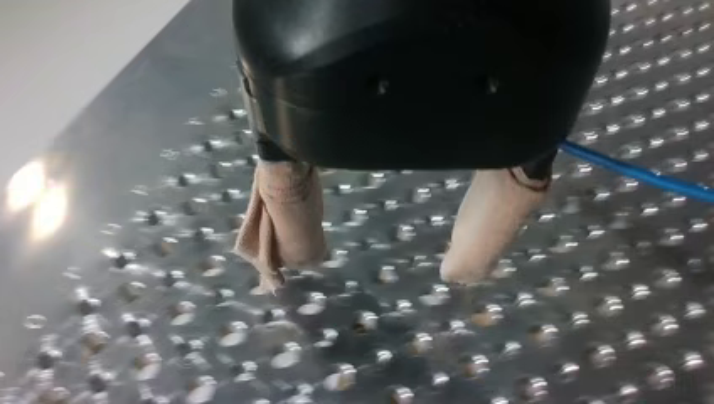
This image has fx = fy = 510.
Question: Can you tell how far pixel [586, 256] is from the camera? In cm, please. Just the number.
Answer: 20.1

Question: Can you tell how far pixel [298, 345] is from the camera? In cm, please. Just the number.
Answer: 17.6

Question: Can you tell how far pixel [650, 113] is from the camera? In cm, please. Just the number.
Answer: 24.9

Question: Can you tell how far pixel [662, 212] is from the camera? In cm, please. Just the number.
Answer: 21.4

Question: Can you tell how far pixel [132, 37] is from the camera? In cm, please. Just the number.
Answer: 25.9

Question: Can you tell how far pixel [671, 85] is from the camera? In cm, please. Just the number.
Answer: 25.7

